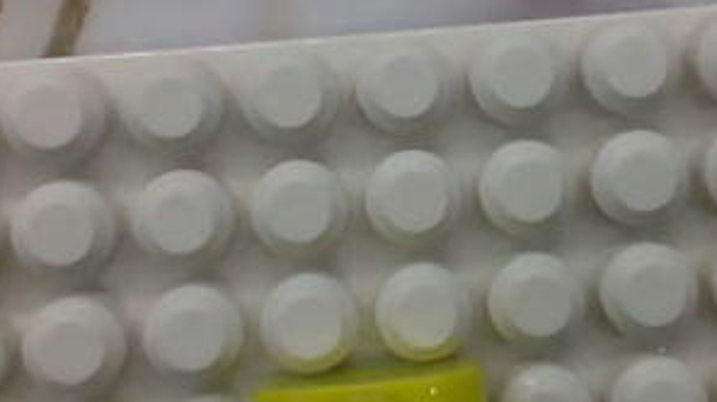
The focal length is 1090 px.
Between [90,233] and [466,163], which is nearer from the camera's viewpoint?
[466,163]

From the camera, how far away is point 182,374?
0.27m

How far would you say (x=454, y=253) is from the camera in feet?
0.77

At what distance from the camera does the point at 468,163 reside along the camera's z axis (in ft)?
0.77

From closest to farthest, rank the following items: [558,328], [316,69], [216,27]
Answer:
[558,328], [316,69], [216,27]

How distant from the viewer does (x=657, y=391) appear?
22.8 cm

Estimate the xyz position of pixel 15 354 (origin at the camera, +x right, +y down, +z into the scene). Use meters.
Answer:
(-0.083, 0.037, 0.272)

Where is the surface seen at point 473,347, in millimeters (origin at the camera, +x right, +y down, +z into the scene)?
(24, 31, 234)

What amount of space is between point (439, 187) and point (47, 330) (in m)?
0.10

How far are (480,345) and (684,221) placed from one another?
0.05 m

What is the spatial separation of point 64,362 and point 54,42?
11.0 cm

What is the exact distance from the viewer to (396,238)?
0.24 metres

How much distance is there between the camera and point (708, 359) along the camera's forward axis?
0.781ft

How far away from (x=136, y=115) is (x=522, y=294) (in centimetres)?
10.2

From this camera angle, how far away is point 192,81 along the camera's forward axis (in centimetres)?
26.1

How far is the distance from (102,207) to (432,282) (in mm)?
87

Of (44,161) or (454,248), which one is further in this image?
(44,161)

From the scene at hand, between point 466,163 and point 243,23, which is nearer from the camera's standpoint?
point 466,163

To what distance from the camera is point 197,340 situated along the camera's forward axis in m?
0.27

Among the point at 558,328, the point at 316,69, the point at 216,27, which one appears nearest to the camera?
the point at 558,328

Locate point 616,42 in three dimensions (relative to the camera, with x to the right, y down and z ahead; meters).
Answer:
(0.058, -0.036, 0.245)

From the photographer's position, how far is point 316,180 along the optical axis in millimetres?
262

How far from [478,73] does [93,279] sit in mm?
110
